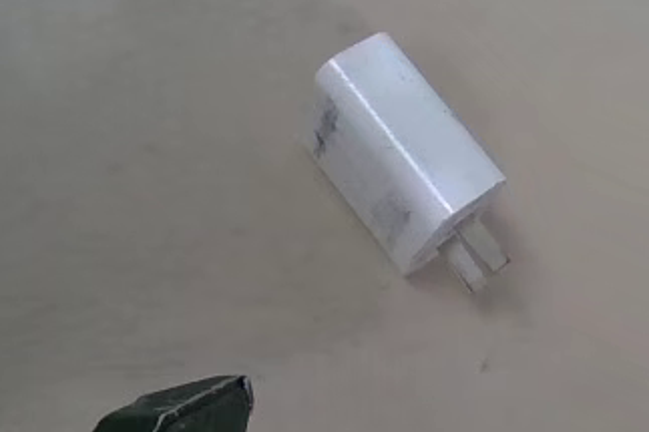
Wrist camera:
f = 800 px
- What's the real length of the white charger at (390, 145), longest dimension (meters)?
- Roughly 0.066m at its longest.
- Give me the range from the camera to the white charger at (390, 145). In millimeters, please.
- The camera is 179mm from the white charger at (390, 145).
